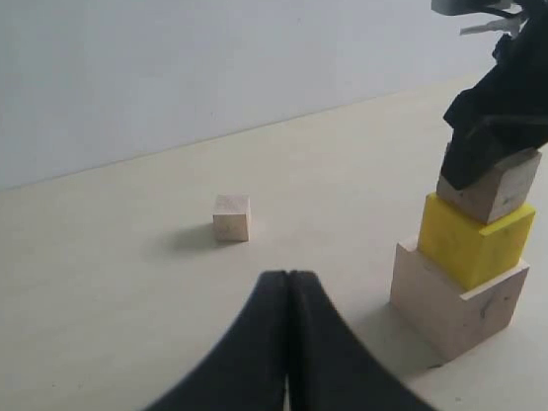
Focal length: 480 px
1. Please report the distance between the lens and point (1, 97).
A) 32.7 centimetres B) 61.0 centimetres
B)
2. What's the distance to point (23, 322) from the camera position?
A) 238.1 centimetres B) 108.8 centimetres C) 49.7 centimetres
C)
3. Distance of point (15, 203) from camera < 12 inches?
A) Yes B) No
B)
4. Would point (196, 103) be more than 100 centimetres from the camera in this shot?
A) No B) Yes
A)
